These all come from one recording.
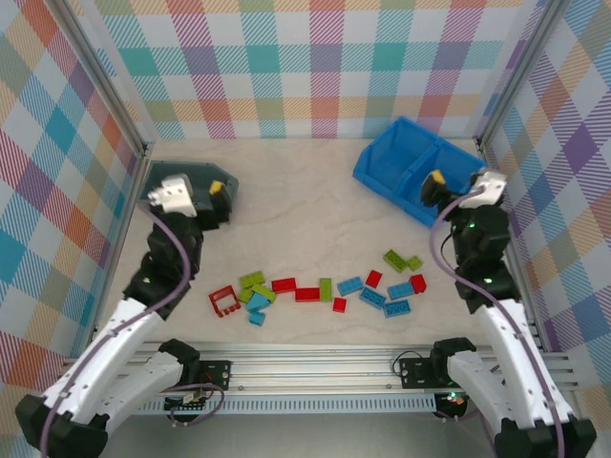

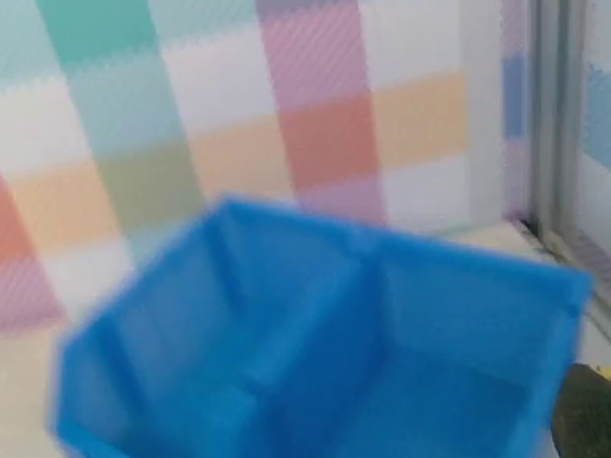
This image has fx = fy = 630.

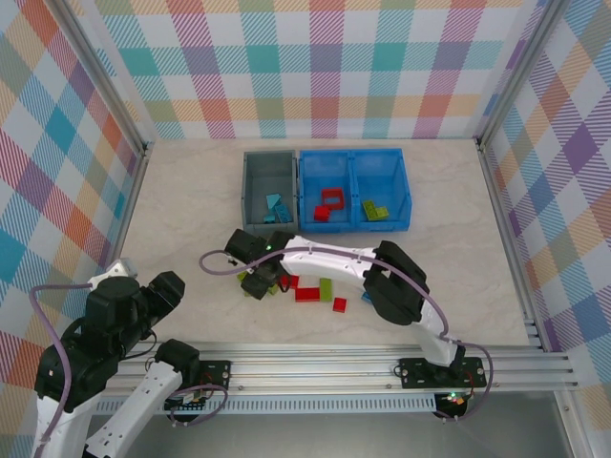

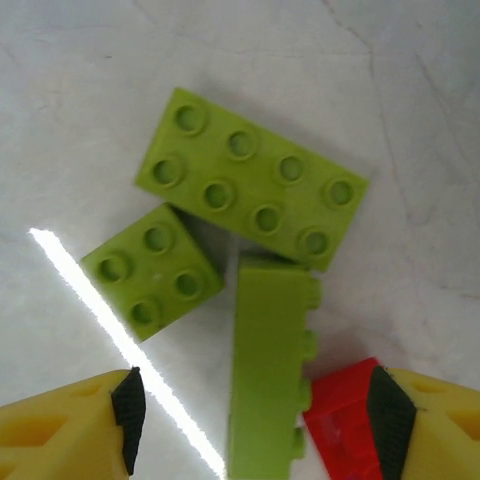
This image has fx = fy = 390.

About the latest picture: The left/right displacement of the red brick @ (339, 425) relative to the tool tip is 2.7cm to the right.
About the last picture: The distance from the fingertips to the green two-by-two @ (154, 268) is 4.7cm.
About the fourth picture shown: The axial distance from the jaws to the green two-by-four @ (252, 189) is 4.2cm.
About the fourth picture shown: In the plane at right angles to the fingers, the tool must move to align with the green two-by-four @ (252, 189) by 0.1cm to the left and 3.5cm up.
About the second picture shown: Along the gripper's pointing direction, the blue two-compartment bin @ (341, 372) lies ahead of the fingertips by 27.3cm.
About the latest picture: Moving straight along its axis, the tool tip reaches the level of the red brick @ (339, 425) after 1.8cm.
